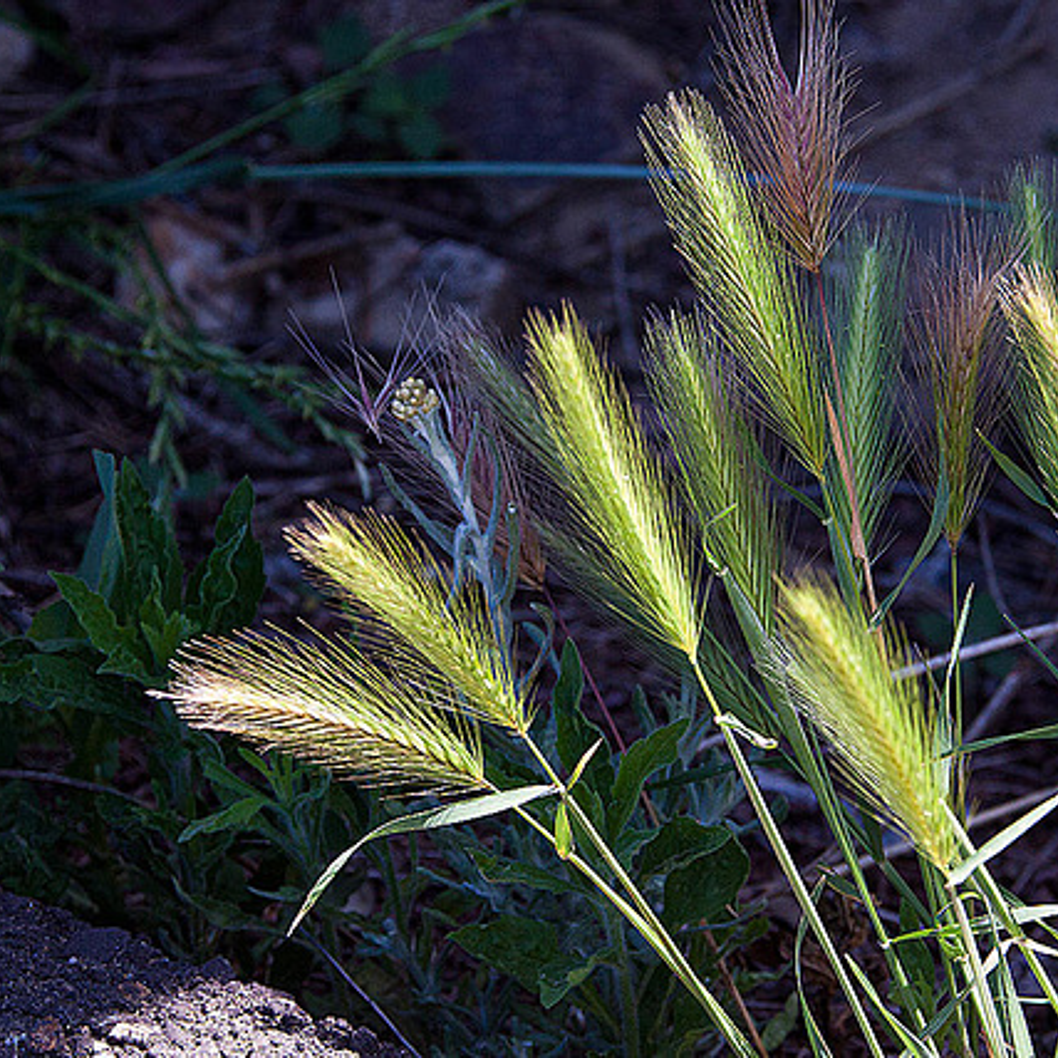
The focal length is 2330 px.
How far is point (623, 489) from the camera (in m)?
0.526
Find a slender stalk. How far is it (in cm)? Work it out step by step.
Position in the image: (843, 452)
Opposite edges: (816, 273), (870, 613)
Span in the image = sqrt((870 - 816)^2 + (613 - 273)^2) = 344 px
Physical span: about 8.3 cm
Depth = focal length * physical span / span in the image = 2330 * 8.3 / 344 = 56.2 cm
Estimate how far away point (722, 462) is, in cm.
56.0
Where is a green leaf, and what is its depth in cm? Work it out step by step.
Position in the image: (424, 823)
Opposite edges: (286, 935), (551, 786)
Span in the image = sqrt((551 - 286)^2 + (935 - 786)^2) = 304 px
Physical span: about 6.6 cm
Depth = focal length * physical span / span in the image = 2330 * 6.6 / 304 = 50.6 cm
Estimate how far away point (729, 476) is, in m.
0.562
